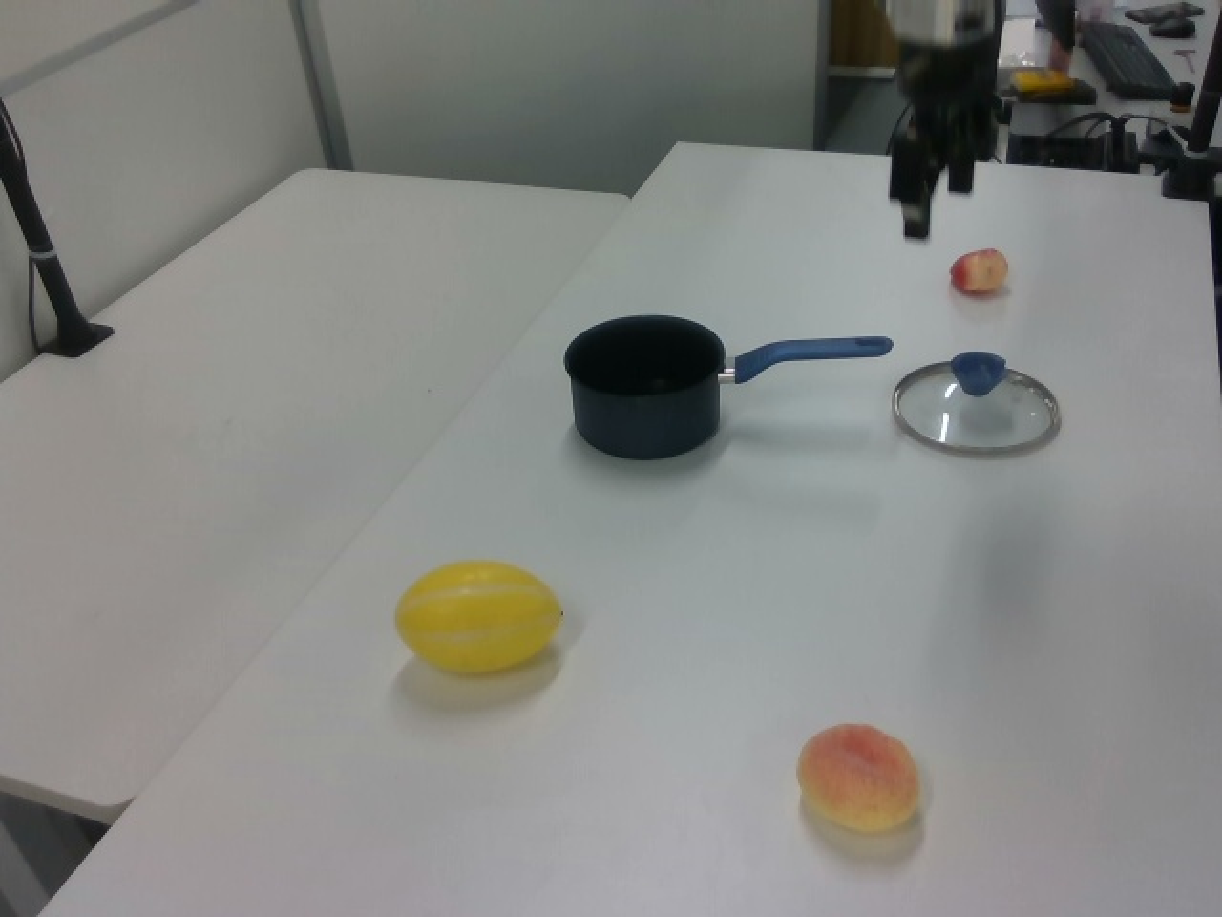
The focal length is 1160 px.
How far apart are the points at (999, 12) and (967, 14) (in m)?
0.031
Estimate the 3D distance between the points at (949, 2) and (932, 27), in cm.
2.2
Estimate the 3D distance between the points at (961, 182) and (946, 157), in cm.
9.7
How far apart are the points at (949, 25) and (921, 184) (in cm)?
12.1
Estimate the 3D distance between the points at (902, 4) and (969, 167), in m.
0.187
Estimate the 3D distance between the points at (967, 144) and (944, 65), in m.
0.120
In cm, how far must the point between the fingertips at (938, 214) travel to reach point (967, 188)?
4.5
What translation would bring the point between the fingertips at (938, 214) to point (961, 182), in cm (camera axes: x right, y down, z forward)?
2.6, -3.3, 1.8
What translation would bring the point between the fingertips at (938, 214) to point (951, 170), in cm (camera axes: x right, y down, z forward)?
1.7, -4.3, 1.7
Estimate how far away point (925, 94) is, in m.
0.926
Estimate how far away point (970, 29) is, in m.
0.881
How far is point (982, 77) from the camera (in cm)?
91.6
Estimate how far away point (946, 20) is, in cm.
87.7
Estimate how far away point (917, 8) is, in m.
0.883
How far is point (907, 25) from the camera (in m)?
0.898
